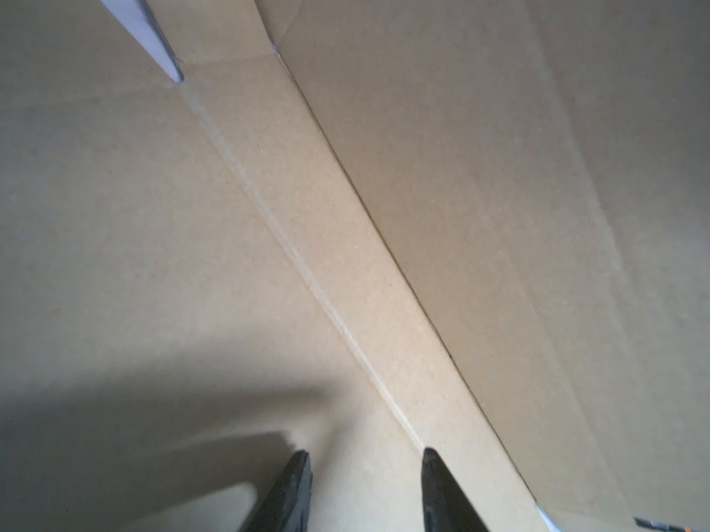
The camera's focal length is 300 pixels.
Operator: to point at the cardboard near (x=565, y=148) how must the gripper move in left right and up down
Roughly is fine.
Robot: Correction is 0.06 m right and 0.08 m up.
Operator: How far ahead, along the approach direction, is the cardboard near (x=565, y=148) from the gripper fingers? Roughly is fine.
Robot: The cardboard near (x=565, y=148) is 0.03 m ahead.
